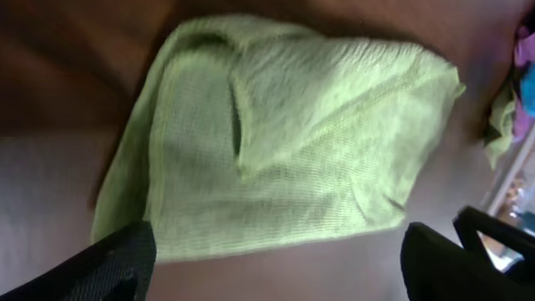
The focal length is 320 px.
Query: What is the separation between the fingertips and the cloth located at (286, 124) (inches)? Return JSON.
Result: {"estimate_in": 1.9}
